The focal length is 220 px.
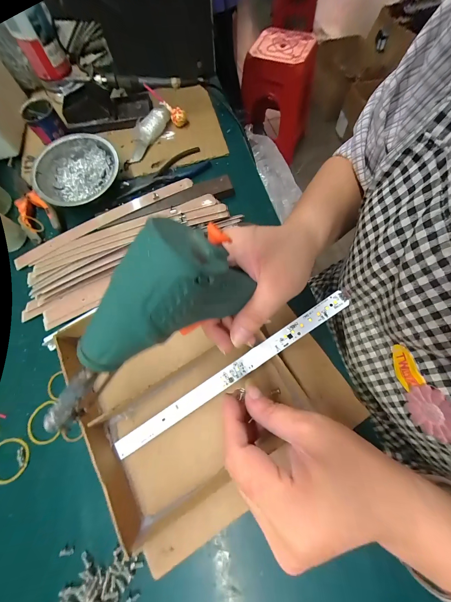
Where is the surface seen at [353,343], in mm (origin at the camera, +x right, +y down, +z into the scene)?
(133, 44, 230)

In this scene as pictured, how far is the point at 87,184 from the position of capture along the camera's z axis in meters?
0.361

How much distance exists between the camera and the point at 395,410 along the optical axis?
7.75 inches

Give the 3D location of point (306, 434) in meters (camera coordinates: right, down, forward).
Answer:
(0.052, 0.085, 0.142)

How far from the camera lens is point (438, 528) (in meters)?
0.128

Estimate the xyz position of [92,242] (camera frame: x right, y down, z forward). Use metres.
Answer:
(-0.184, -0.081, 0.308)

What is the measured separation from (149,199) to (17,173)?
25.7cm

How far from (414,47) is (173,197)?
0.286m

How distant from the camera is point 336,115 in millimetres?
1529

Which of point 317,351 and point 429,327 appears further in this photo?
point 317,351

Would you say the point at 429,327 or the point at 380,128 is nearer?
the point at 429,327

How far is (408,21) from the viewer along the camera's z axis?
1.238 m

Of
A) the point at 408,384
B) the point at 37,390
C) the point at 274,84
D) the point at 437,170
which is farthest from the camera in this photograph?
the point at 274,84

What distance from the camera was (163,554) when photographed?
20.6cm

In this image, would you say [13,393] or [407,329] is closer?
[407,329]

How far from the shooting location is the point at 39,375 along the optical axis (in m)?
0.272

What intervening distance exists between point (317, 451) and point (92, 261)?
12.53 inches

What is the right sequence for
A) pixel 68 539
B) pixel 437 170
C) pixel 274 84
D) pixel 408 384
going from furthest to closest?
pixel 274 84 → pixel 68 539 → pixel 408 384 → pixel 437 170

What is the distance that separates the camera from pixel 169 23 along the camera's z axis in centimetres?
44.1

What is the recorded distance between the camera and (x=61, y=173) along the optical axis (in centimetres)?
35.7

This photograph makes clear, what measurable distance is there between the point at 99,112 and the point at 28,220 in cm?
21.9

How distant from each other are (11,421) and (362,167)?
490mm

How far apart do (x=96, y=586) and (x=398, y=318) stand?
353mm
